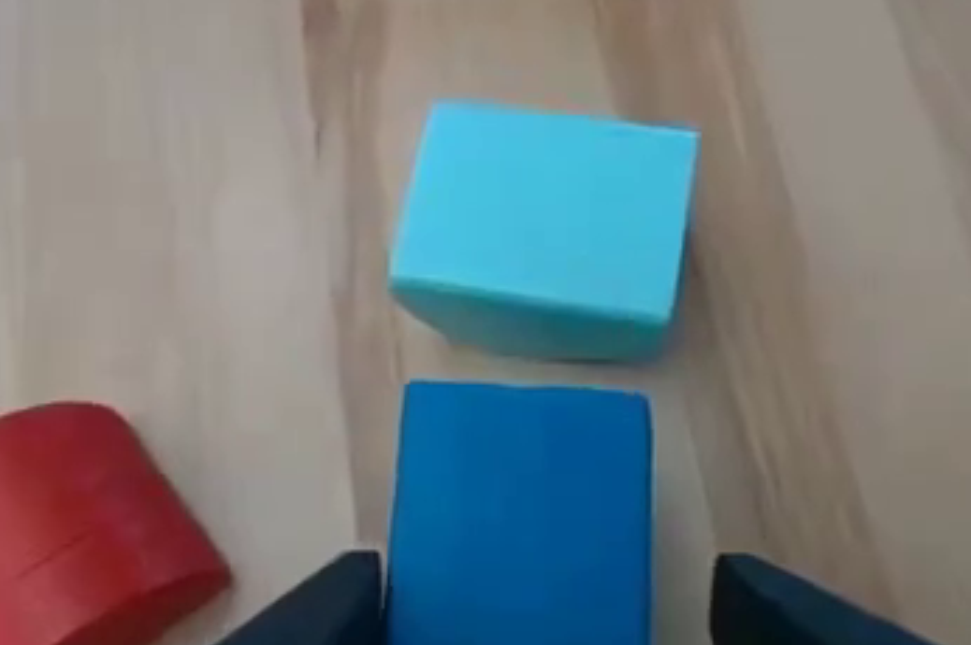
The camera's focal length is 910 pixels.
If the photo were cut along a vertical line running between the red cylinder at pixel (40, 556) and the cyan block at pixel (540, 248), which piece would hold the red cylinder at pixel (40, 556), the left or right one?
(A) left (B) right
(A)

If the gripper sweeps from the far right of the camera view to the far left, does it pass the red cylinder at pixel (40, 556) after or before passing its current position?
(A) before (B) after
(B)

